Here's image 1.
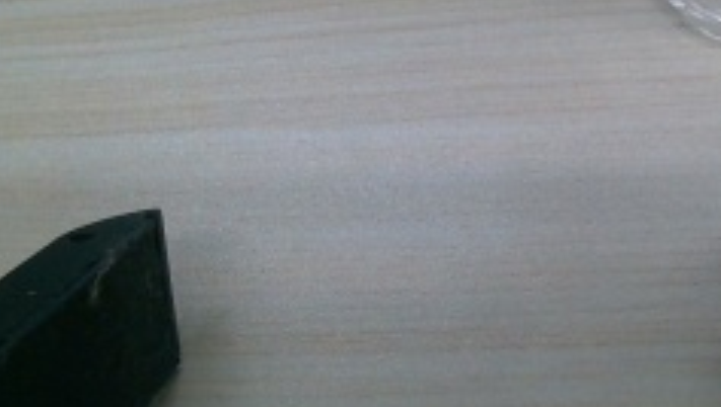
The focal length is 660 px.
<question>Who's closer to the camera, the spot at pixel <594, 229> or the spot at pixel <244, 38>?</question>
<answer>The spot at pixel <594, 229></answer>
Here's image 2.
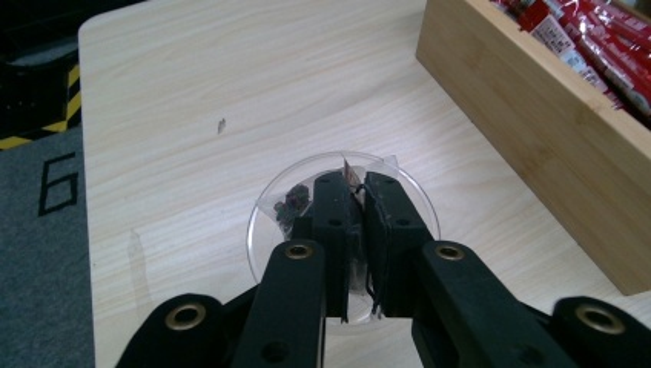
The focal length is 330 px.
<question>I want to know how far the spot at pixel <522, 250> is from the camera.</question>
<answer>~207 millimetres</answer>
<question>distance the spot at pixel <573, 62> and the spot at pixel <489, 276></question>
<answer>~184 millimetres</answer>
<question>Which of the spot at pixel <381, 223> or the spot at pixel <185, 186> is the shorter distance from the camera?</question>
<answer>The spot at pixel <381, 223></answer>
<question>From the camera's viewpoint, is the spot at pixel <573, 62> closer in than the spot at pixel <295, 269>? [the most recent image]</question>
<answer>No</answer>
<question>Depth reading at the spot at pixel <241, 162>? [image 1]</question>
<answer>~114 millimetres</answer>
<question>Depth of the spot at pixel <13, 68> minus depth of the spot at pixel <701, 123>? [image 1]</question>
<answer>~21 millimetres</answer>
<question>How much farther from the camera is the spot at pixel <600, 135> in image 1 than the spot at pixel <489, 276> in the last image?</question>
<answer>44 millimetres</answer>
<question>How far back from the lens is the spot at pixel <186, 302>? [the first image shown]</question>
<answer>~104 millimetres</answer>
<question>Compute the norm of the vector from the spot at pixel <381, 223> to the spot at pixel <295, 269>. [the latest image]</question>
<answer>~28 millimetres</answer>
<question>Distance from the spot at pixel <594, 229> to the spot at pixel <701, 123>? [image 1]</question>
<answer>~29 millimetres</answer>
